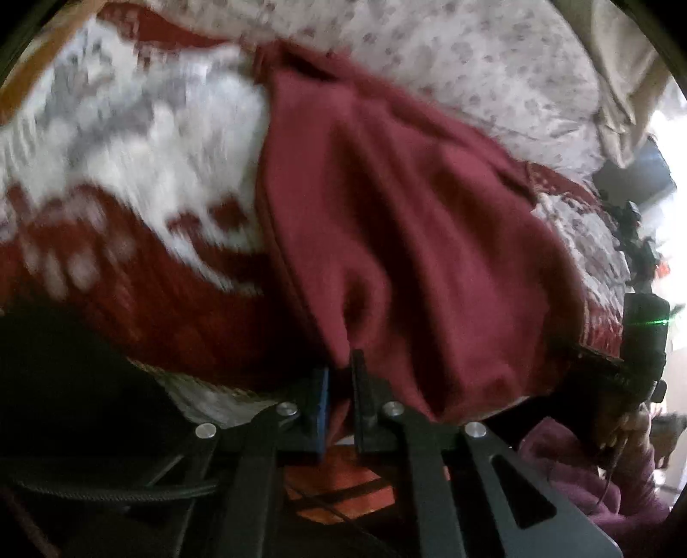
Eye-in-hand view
is the surface at (124, 207) closer than 50 millimeters to the camera
True or false?
False
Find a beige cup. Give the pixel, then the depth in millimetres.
I can't see the beige cup here.
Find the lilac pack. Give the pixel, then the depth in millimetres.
I don't see the lilac pack anywhere in the frame.
Point to the dark red garment.
(408, 223)
